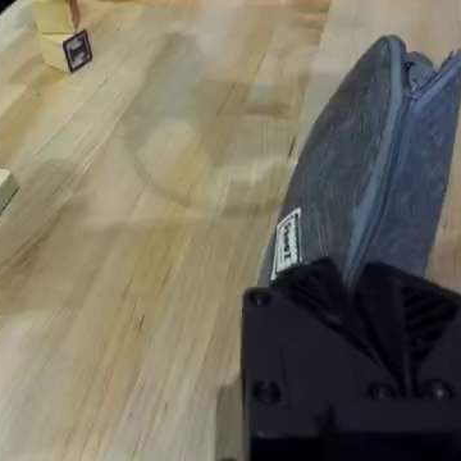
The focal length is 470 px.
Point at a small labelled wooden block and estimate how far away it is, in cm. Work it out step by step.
Location: (64, 49)
Edges: (42, 55), (90, 49)
Size in pixels = sqrt((90 - 42)**2 + (55 - 49)**2) = 48 px
Actual size ~ 4.1 cm
Distance = focal length * actual size / size in pixels = 470 * 4.1 / 48 = 40.1 cm
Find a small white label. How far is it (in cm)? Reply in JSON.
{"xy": [290, 237], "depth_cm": 23.2}
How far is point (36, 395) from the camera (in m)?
0.24
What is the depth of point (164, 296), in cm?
27.3
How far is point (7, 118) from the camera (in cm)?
36.7
